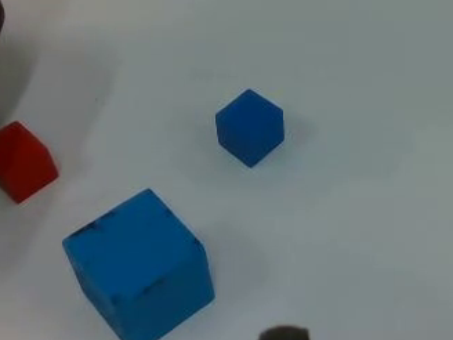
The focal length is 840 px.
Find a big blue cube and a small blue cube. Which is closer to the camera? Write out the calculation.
Big blue cube: at (138, 270), depth: about 39.4 cm
Small blue cube: at (249, 127), depth: about 48.2 cm
Comparison: 39.4 < 48.2
Answer: big blue cube
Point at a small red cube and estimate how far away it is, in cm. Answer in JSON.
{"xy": [17, 161], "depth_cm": 46.5}
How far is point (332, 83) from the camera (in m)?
0.544
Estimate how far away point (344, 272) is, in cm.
45.1
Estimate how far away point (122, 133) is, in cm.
51.4
